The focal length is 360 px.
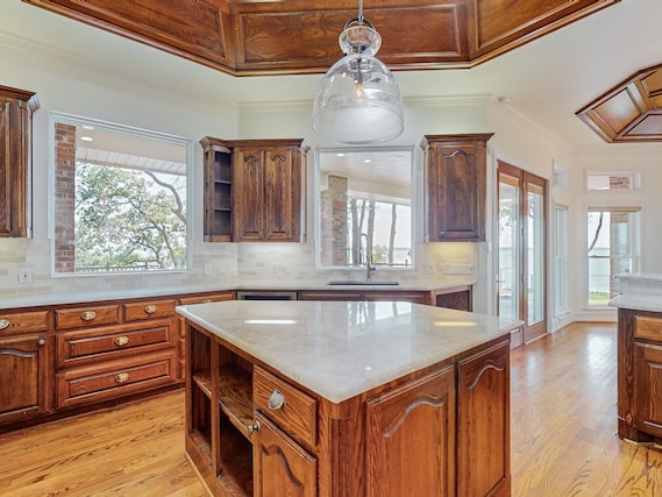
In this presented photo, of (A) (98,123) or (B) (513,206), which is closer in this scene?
(A) (98,123)

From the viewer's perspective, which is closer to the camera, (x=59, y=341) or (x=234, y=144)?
(x=59, y=341)

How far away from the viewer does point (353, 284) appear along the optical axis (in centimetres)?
378

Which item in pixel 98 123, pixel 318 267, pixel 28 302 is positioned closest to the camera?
pixel 28 302

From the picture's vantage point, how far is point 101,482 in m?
1.94

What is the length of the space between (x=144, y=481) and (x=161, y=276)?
6.73ft

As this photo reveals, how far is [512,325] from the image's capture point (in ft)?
5.43

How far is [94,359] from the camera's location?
2.72 meters

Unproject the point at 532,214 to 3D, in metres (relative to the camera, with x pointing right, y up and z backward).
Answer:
(2.80, 0.47, -5.04)

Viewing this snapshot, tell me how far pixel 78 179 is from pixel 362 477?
11.3 feet

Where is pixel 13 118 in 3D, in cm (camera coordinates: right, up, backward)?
(-232, 95, -255)

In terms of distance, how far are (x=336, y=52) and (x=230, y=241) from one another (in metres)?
2.12

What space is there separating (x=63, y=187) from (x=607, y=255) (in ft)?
24.9

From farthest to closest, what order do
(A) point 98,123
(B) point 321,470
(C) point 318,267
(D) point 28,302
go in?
(C) point 318,267 > (A) point 98,123 > (D) point 28,302 > (B) point 321,470

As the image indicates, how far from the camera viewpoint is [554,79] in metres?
3.55

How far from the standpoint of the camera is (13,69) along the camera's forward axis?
9.28 ft

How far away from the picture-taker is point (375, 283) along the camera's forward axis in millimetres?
3837

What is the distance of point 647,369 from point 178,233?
158 inches

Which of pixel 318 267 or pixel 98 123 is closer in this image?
pixel 98 123

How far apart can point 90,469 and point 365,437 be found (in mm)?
1968

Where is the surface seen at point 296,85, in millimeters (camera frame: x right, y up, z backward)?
(-359, 1666, -3646)

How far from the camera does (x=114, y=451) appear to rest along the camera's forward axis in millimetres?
2238

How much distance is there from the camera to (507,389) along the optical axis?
1.65 meters
